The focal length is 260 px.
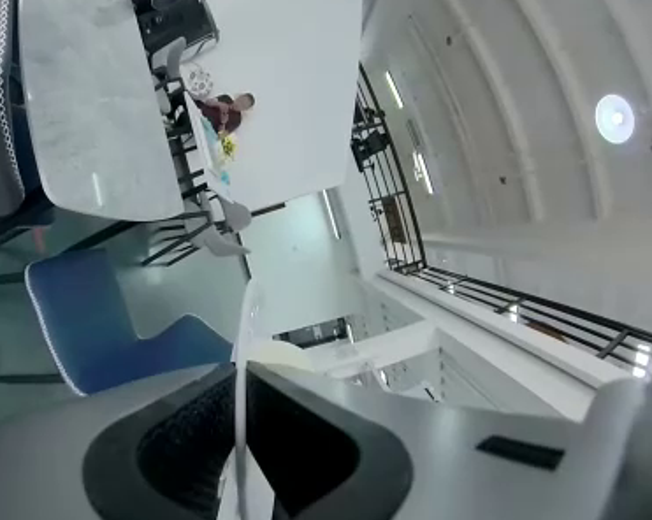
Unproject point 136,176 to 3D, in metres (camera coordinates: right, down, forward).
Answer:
(-0.451, -0.204, 0.511)

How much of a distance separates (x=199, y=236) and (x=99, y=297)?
1.101 meters

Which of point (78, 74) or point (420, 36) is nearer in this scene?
point (78, 74)

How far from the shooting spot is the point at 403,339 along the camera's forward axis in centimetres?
281.9

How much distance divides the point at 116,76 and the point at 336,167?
3.178 m

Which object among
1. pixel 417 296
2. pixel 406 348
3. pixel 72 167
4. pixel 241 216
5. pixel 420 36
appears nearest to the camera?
pixel 72 167

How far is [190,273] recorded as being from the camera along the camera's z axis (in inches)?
106.20

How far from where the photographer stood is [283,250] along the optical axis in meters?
5.524

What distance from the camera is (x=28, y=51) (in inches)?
6.63

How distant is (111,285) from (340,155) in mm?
3261

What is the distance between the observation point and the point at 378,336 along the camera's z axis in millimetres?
2990

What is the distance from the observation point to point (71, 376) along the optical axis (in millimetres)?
443

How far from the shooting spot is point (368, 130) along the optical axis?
16.357 ft

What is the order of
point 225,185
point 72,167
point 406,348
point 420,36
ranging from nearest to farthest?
point 72,167 < point 225,185 < point 406,348 < point 420,36

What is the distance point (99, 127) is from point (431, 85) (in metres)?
6.934

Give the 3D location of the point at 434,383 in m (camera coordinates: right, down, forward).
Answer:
(1.538, 1.661, 3.606)

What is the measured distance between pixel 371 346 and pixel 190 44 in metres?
4.241

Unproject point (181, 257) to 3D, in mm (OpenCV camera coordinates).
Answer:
(-1397, -5, 2344)

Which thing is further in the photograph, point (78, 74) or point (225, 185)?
point (225, 185)

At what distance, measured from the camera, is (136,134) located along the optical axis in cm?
54.6

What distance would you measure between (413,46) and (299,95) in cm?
440.2

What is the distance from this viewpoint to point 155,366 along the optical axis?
25.65 inches

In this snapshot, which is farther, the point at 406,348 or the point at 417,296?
the point at 417,296
